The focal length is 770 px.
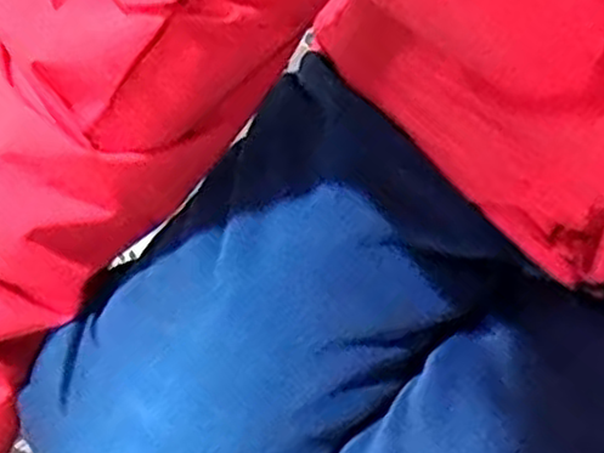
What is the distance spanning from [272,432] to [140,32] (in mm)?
170

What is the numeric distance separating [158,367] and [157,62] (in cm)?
12.3

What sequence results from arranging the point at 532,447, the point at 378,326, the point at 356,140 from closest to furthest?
the point at 532,447, the point at 378,326, the point at 356,140

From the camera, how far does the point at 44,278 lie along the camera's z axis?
1.077 feet

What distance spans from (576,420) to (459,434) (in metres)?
0.044

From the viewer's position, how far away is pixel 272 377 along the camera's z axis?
0.326 m

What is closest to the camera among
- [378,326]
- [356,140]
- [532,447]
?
[532,447]

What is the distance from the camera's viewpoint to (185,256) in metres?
0.349

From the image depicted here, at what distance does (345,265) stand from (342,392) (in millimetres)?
56

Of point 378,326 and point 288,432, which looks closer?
point 288,432

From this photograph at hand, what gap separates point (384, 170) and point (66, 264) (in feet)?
0.570

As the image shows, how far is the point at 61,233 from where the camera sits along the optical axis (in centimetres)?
32.1

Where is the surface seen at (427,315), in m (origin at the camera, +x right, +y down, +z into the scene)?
(0.057, 0.042, 0.385)

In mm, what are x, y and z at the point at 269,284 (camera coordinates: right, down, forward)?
(-15, 25, 340)

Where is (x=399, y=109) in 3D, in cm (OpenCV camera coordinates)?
(4.8, -6.0, 41.2)

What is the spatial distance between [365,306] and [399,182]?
8.4 cm

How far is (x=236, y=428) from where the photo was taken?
31.5 cm

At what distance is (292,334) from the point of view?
1.100 feet

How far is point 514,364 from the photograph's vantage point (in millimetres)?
368

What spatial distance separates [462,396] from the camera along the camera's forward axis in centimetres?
35.6

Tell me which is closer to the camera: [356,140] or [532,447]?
[532,447]

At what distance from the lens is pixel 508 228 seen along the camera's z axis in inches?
16.53

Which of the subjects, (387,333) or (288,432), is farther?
(387,333)
